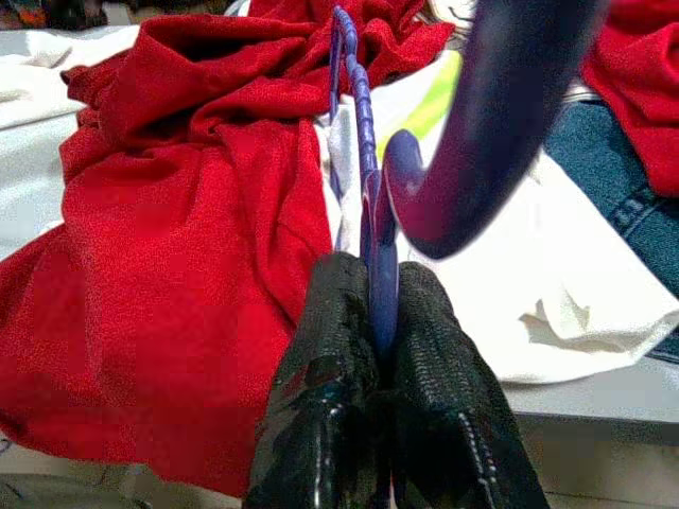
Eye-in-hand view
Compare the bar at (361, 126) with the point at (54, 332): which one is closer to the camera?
The bar at (361, 126), by the look of it.
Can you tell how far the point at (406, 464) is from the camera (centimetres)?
It's about 6.1 cm away.
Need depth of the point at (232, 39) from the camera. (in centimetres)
Its depth is about 23.0 cm.
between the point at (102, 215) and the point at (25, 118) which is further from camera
The point at (25, 118) lies farther out.
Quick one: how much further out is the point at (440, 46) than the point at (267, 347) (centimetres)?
Roughly 9.5 cm.
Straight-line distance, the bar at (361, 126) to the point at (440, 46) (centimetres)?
Approximately 15.1 cm.
